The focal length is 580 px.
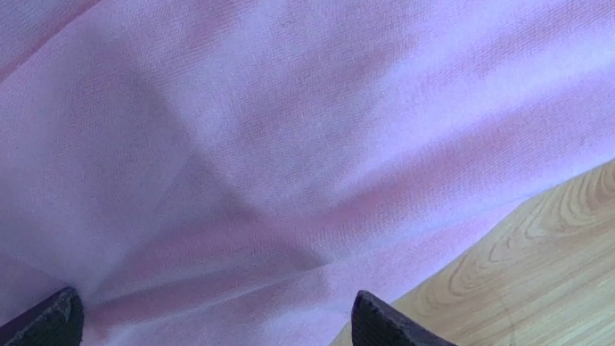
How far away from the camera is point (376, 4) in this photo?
127 mm

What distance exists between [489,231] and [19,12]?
0.150m

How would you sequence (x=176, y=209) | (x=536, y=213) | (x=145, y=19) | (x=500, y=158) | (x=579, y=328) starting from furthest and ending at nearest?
1. (x=579, y=328)
2. (x=536, y=213)
3. (x=500, y=158)
4. (x=176, y=209)
5. (x=145, y=19)

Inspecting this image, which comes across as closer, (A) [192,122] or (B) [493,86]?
(A) [192,122]

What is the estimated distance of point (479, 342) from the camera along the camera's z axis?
0.226 meters

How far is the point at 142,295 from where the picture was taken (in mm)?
143

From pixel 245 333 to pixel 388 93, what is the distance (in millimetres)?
78

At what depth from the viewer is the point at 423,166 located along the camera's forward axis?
0.504ft

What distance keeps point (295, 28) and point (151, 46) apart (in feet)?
0.098

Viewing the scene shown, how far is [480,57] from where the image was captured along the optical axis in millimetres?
144

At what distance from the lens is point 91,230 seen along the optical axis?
129mm

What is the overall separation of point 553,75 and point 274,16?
75mm

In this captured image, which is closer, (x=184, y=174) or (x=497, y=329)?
(x=184, y=174)

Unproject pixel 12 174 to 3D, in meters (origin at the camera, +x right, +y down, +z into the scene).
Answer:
(-0.062, 0.000, 0.115)

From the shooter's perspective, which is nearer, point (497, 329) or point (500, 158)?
point (500, 158)

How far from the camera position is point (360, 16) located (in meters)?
0.127

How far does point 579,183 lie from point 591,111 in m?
0.040

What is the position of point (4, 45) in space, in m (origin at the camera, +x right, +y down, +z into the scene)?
(-0.058, -0.025, 0.106)

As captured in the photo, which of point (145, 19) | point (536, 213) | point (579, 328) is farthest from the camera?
point (579, 328)

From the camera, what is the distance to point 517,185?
164mm

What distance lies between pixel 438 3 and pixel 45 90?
8.4 cm

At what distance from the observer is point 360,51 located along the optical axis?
5.15 inches

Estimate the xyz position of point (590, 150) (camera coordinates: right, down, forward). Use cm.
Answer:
(7.4, -0.5, 16.8)
